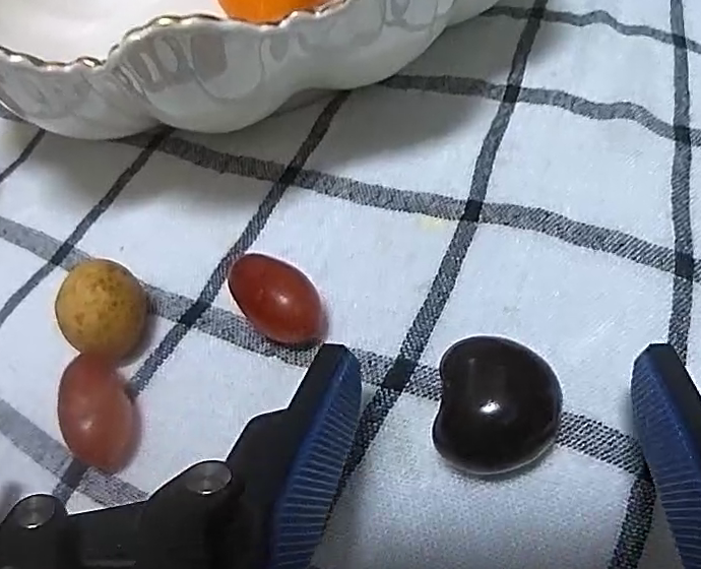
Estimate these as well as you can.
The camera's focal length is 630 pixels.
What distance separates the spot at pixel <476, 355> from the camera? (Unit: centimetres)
about 12.0 cm

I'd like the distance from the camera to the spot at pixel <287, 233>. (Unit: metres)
about 0.181 m

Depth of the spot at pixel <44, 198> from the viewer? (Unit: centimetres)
about 21.1 cm

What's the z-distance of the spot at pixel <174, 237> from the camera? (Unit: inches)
about 7.4 in

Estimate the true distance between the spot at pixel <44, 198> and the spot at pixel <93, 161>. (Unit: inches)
about 0.9 in

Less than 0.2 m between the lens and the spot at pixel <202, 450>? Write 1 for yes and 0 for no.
1

